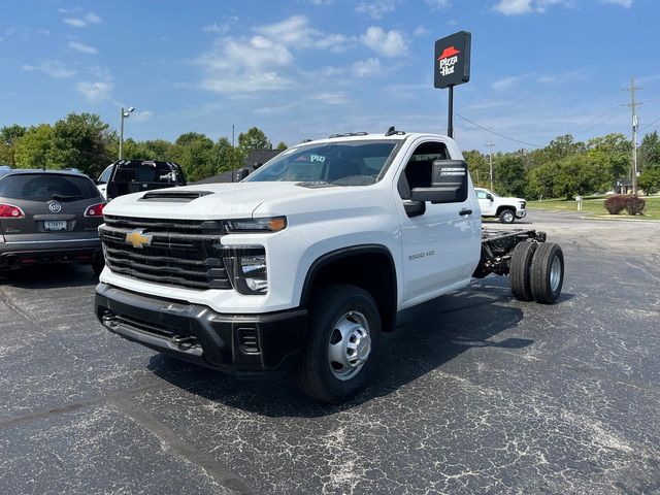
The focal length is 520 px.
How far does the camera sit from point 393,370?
436 cm

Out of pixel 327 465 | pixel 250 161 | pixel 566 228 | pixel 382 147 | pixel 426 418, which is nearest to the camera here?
pixel 327 465

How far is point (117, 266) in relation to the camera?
3.86m

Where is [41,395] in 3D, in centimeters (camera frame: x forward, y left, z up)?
(382, 213, -109)

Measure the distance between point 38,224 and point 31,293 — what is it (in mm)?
987

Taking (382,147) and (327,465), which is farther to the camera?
(382,147)

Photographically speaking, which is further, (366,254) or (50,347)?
(50,347)

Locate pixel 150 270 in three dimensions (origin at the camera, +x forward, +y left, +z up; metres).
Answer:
(3.50, 1.22, -0.16)

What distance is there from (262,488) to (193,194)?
1869mm

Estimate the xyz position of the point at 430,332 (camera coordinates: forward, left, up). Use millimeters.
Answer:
(5492, -1069, -904)

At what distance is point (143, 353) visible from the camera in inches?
186

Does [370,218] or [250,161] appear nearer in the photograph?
[370,218]

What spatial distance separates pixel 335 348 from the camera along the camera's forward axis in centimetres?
354

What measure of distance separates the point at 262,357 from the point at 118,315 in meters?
1.32

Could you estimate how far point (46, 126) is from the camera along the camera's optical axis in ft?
164

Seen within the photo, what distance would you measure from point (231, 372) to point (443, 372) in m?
1.95

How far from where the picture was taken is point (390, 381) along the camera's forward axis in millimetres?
4125

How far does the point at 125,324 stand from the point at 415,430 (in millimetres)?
2117

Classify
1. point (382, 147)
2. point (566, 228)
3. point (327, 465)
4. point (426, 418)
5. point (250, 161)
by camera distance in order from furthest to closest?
1. point (566, 228)
2. point (250, 161)
3. point (382, 147)
4. point (426, 418)
5. point (327, 465)

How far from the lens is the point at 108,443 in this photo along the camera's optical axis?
312 centimetres

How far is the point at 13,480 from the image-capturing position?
275cm

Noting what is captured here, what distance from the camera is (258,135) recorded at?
59.6 metres

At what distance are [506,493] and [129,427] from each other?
2.30 m
